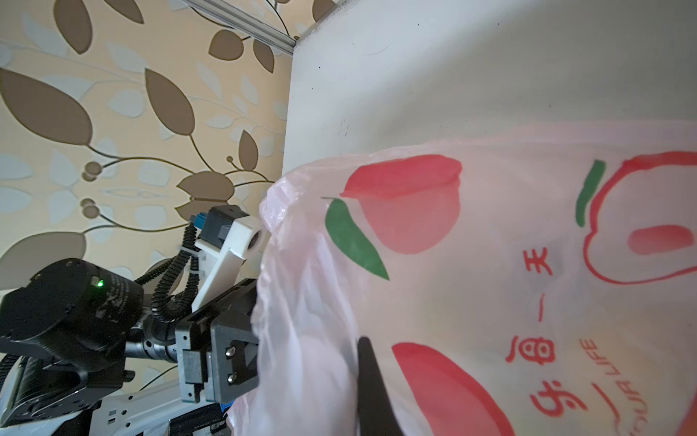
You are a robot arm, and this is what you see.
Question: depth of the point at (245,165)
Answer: About 77.5 centimetres

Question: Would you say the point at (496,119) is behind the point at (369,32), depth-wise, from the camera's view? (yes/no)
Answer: No

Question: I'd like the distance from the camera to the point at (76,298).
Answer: About 19.5 centimetres

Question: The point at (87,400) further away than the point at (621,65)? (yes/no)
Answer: Yes

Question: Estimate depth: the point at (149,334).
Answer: About 22.6 centimetres

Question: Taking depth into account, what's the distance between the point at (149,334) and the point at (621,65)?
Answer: About 46.1 centimetres

